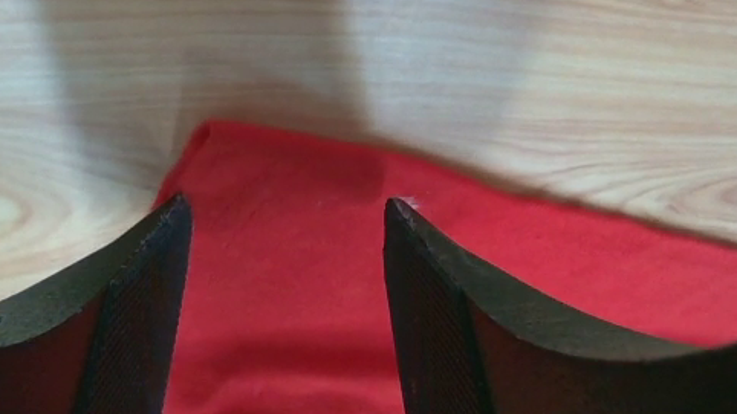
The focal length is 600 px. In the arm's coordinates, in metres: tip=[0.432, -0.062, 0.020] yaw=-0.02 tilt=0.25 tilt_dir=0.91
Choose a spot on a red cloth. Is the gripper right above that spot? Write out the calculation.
Red cloth: pixel (285, 405)
Spot straight below the gripper: (282, 200)
Offset right in the image ≈ 0.000 m
Offset up in the image ≈ -0.097 m
Image right, in the arm's axes = (cos(yaw), sin(yaw)) = (cos(-0.02), sin(-0.02)) = (1.000, -0.020)
Image up, in the arm's axes = (-sin(yaw), cos(yaw)) = (0.020, 1.000)
Move = offset right · image right + offset up · image up = 0.000 · (1.000, -0.020) + (-0.097) · (0.020, 1.000) = (-0.002, -0.097) m
Goal = tip + move = (0.432, -0.062) + (-0.002, -0.097) = (0.430, -0.159) m
Distance to move = √((-0.002)² + (-0.097)²) = 0.097 m
Lined up (within 0.02 m)? 0.097 ≥ 0.02, so no
